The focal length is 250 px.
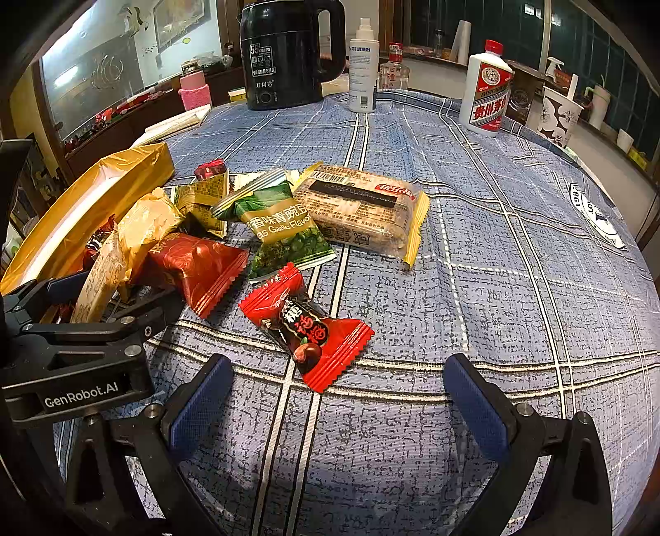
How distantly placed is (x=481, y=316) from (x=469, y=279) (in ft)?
0.086

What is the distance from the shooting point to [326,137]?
0.269 m

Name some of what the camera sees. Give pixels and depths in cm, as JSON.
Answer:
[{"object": "red candy", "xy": [307, 326], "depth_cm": 10.9}]

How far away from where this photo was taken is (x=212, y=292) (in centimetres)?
11.9

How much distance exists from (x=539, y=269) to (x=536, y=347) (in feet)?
0.230

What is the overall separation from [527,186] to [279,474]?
34.9 cm

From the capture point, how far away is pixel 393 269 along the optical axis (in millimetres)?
148

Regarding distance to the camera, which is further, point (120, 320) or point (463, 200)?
point (463, 200)

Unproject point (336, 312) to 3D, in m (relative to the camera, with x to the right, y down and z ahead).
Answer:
(0.000, 0.015, 0.130)

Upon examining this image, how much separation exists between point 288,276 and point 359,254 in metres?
0.047

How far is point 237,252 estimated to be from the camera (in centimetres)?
13.4

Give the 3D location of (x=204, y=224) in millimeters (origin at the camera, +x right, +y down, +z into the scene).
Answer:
(-89, -40, 152)

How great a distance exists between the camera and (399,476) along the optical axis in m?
0.082

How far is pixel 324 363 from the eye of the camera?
0.350 feet

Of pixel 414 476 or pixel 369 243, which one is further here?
pixel 369 243

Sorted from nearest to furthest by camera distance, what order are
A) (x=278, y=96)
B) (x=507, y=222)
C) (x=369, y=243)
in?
(x=369, y=243), (x=507, y=222), (x=278, y=96)

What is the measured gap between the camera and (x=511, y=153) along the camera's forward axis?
0.923 ft

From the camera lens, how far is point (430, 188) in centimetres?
20.0
